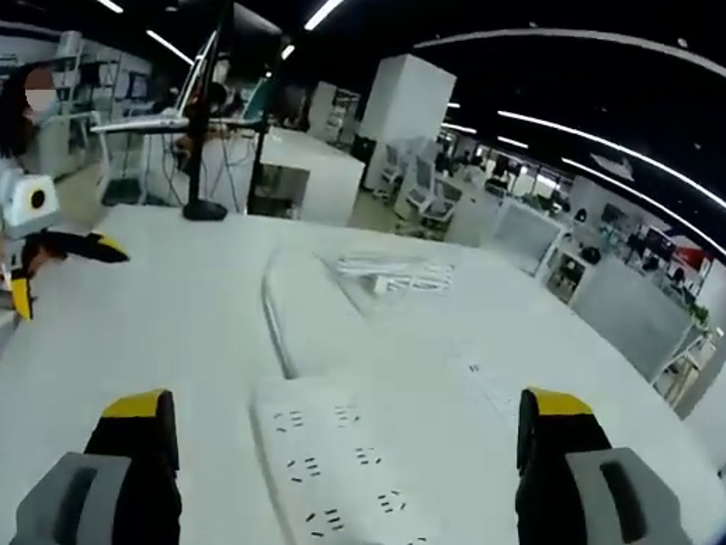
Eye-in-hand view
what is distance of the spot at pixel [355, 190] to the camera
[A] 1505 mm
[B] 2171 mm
[B] 2171 mm
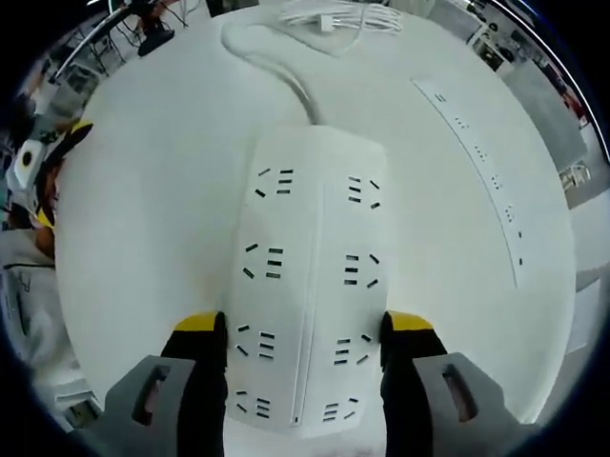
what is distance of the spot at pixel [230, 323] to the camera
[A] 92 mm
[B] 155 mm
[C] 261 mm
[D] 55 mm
[A] 92 mm
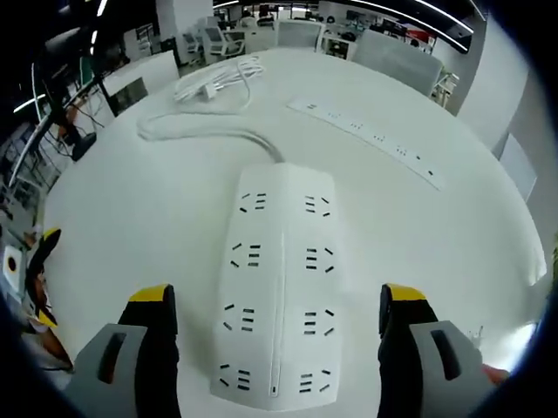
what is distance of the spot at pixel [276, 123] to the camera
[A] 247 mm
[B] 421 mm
[A] 247 mm
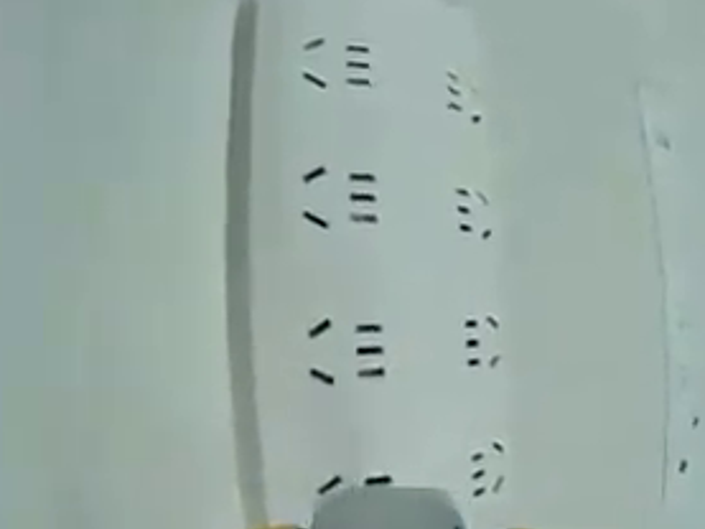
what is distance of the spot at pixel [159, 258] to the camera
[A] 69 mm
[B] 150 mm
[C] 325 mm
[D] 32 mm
[B] 150 mm
